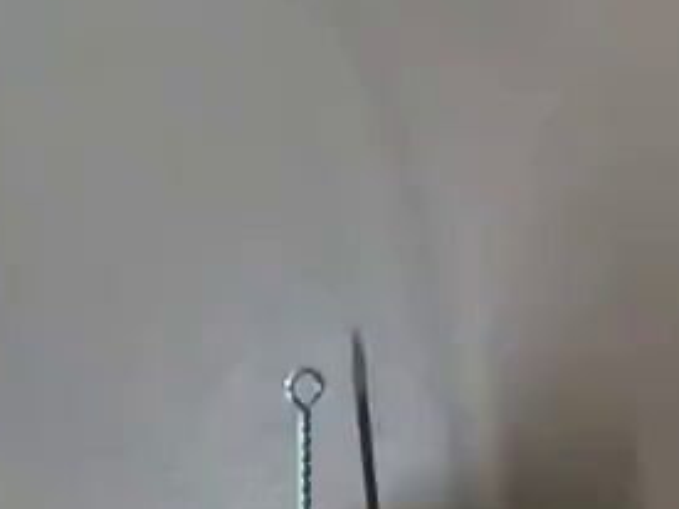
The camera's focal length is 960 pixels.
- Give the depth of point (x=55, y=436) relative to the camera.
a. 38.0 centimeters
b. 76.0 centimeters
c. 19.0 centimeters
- c
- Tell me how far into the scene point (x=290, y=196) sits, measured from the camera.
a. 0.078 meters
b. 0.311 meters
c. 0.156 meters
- c
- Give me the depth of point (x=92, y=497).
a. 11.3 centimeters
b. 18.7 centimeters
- b
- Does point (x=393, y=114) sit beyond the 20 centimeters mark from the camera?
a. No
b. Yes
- a
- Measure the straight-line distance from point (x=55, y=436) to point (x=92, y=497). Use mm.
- 14 millimeters
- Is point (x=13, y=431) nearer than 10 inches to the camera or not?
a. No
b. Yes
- b
